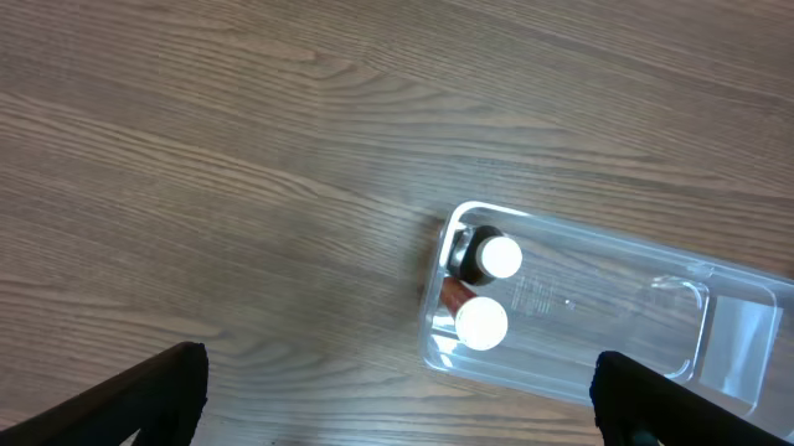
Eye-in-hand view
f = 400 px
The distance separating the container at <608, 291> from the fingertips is 39 centimeters.
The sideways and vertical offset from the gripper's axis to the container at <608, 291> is 22 centimeters to the right and 17 centimeters down.
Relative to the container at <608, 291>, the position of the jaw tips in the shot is lower.
